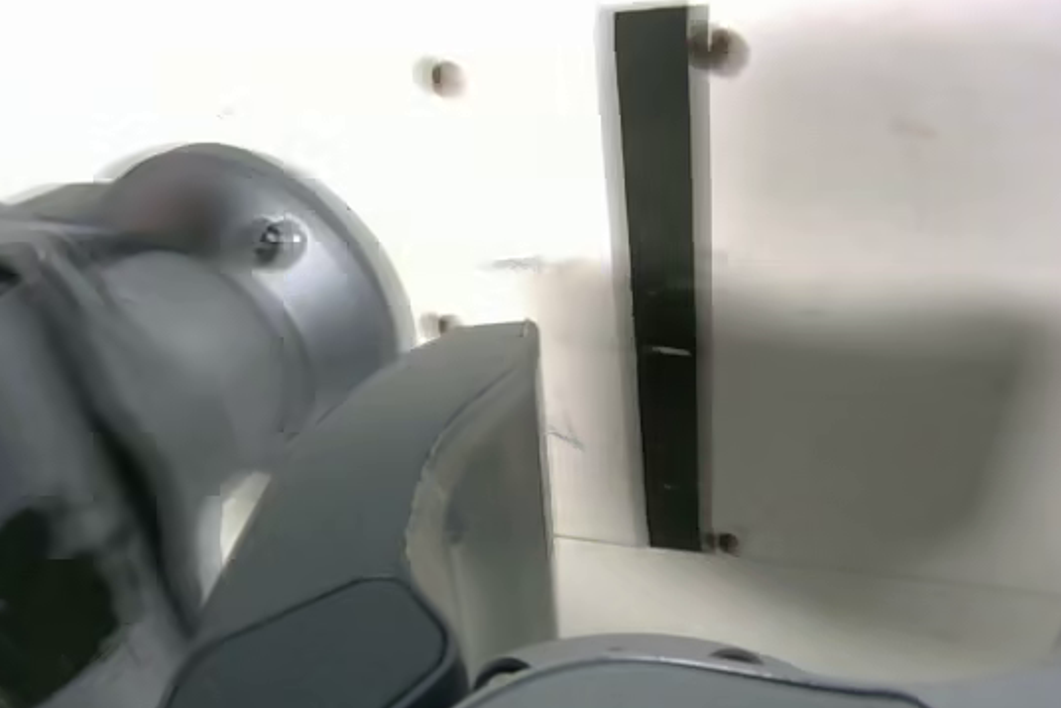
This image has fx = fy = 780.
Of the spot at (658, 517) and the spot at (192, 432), the spot at (658, 517) is lower.
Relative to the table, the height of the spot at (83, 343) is 0.075 m.
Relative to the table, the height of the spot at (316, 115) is 0.000 m.
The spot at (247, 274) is 0.023 m above the table.
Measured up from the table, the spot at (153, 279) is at 0.041 m.
